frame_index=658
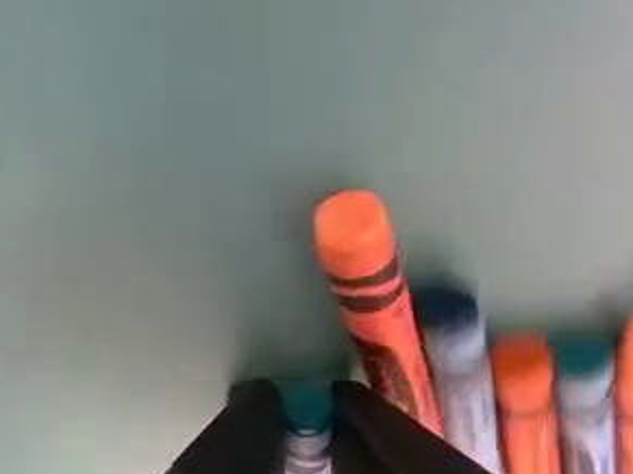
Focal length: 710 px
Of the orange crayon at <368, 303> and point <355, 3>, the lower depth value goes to point <355, 3>.
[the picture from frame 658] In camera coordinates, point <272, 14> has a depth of 7.1 centimetres.
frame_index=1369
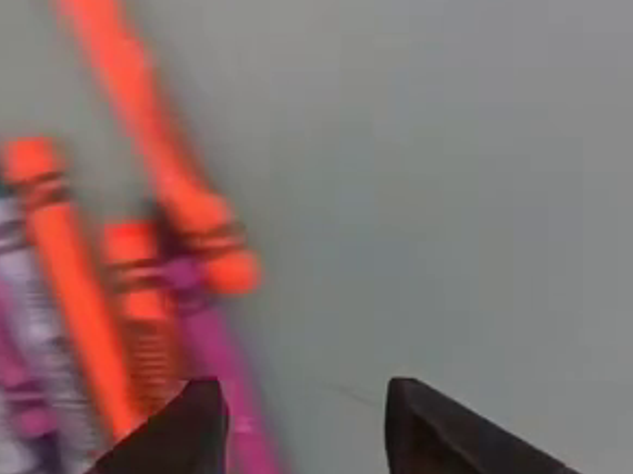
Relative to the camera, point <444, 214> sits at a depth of 14.1 centimetres.
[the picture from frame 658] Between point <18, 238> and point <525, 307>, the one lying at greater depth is point <525, 307>.
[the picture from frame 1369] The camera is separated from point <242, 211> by 13.8 centimetres.
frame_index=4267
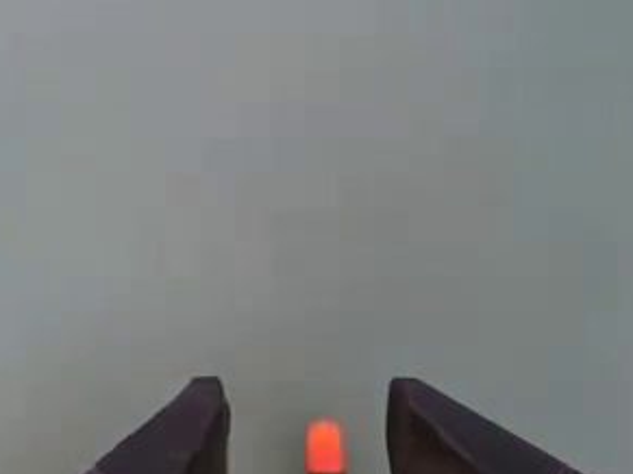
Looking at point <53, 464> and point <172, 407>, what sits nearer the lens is point <172, 407>.
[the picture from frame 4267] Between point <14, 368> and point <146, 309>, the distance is 3.3 centimetres.
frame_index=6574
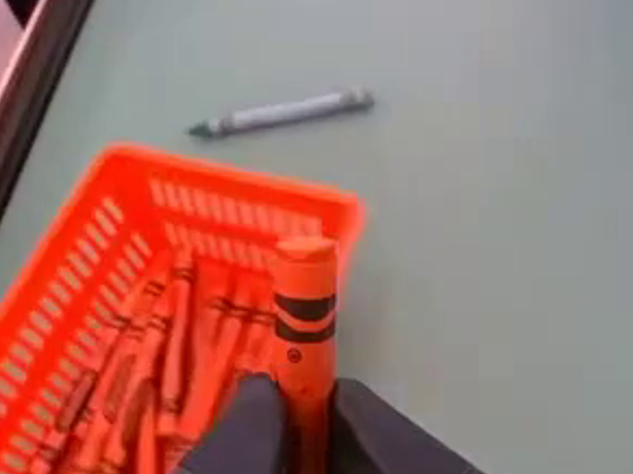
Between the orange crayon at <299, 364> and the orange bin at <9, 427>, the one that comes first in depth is the orange crayon.
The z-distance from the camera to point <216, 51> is 41.0 centimetres.
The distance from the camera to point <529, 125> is 33.9 centimetres.
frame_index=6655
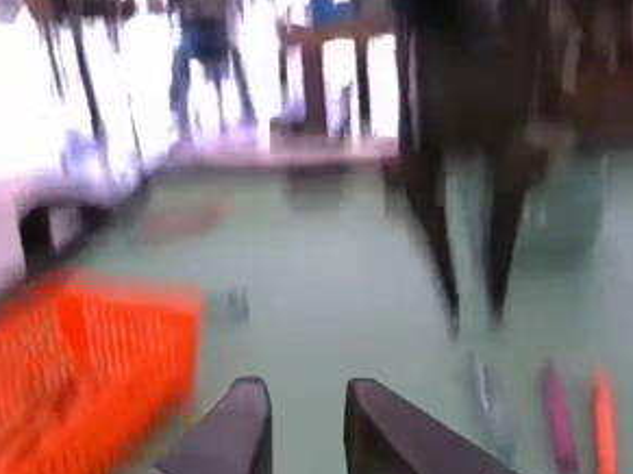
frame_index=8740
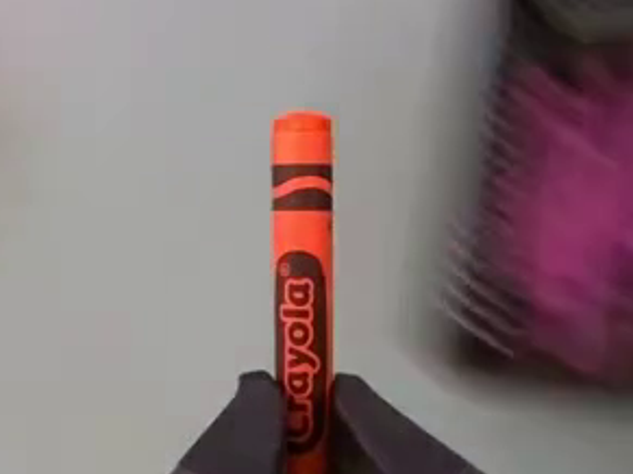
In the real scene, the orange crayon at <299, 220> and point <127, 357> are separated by 19.9 centimetres, point to point.
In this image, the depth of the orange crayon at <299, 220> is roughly 9.8 centimetres.
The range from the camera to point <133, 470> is 26.0 centimetres.
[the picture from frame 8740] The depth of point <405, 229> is 26.1 centimetres.
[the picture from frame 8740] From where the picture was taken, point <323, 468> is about 9.9 centimetres away.
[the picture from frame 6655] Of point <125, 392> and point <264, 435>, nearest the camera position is point <264, 435>.
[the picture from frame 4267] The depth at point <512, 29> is 16.1 centimetres.
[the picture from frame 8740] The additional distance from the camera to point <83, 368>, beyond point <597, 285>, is 4.8 centimetres.
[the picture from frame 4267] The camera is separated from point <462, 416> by 9.1 centimetres.
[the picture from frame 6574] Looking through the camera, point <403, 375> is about 27.8 centimetres away.
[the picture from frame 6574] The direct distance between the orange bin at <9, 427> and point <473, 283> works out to 19.3 centimetres.
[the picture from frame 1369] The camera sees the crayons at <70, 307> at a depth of 12.7 centimetres.
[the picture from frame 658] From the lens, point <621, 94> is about 8.5 centimetres away.
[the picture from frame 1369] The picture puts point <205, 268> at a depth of 13.1 centimetres.
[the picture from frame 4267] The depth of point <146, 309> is 15.2 centimetres.
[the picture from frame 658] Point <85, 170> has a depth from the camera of 7.6 centimetres.
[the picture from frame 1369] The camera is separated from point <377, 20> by 13.7 centimetres.
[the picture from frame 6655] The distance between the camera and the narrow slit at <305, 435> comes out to 38.9 centimetres.
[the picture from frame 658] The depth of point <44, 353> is 9.0 centimetres.
